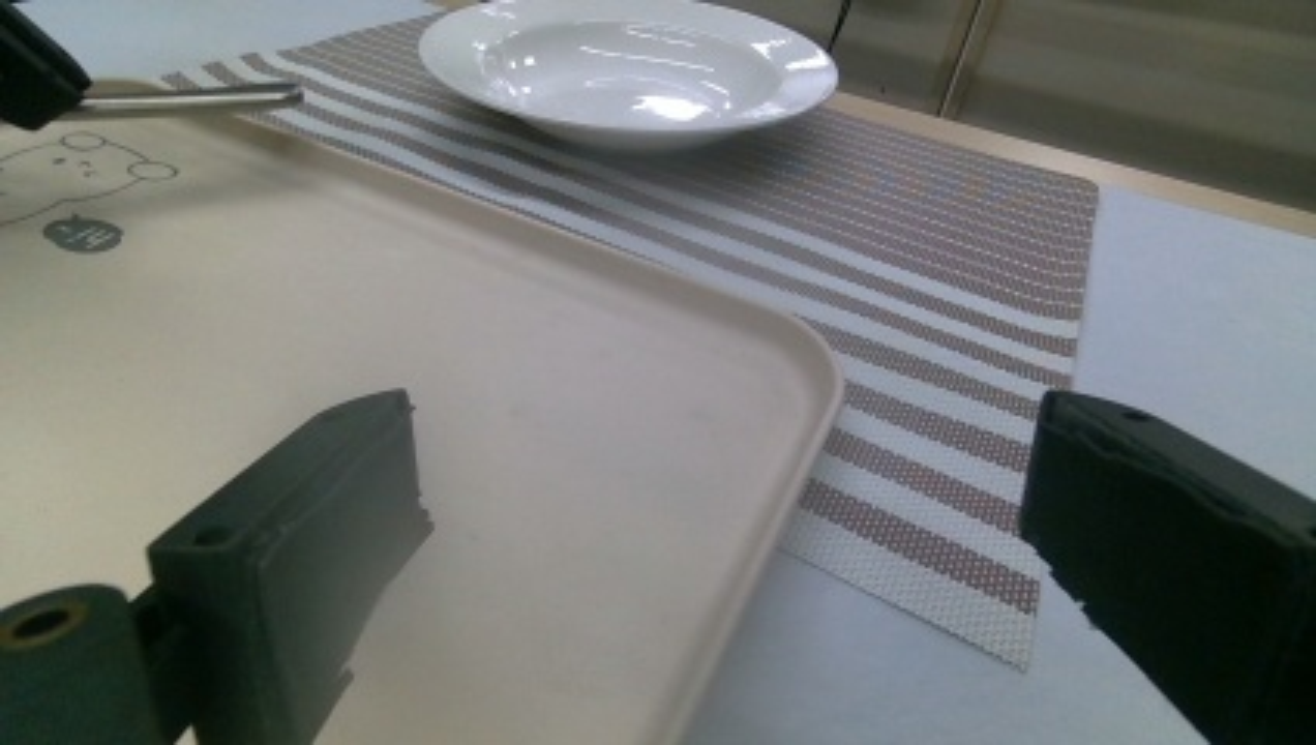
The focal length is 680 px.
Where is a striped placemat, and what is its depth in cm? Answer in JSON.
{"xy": [910, 240], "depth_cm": 28.4}
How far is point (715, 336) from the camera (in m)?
0.224
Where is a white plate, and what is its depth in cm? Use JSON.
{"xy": [628, 72], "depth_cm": 38.9}
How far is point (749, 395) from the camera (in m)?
0.205
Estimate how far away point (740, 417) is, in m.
0.199
